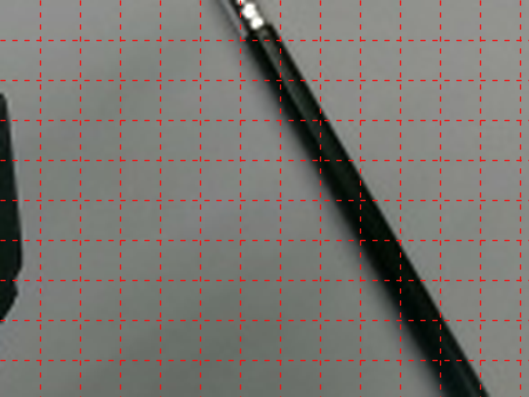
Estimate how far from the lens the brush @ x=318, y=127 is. 16.9 cm
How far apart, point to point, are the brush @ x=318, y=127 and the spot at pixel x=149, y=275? 4.8 cm
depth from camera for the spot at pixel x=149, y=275 15.7 cm
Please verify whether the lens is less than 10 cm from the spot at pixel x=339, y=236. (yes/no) no
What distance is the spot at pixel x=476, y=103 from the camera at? 17.4 cm
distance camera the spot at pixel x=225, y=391 15.4 cm
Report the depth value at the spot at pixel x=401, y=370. 15.8 cm
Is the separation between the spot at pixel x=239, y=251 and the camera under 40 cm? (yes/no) yes
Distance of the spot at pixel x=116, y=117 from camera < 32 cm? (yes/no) yes
